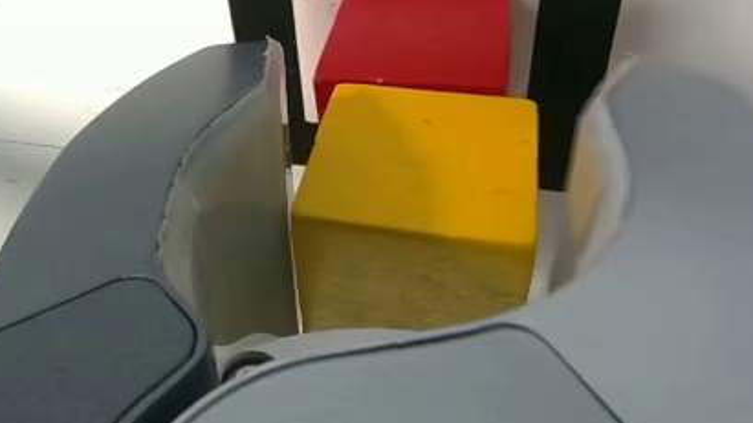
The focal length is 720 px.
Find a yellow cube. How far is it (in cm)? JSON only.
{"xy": [416, 196], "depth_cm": 11.9}
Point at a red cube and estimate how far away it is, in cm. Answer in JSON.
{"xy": [396, 35], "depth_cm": 16.0}
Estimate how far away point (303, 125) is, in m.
0.21
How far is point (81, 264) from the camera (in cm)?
7.8
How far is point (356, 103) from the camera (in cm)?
13.7
